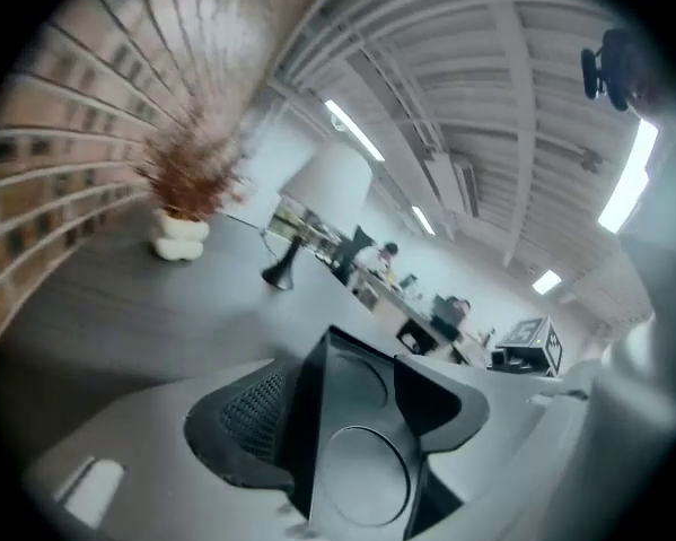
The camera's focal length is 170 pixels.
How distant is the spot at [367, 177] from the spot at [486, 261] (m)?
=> Roughly 4.704 meters
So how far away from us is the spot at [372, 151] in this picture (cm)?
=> Roughly 236.9 centimeters
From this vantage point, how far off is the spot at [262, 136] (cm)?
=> Roughly 244.1 centimeters
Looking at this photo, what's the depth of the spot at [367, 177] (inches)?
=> Roughly 14.5 inches
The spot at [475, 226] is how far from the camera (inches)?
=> Roughly 129.7 inches
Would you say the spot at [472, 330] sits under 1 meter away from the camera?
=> No
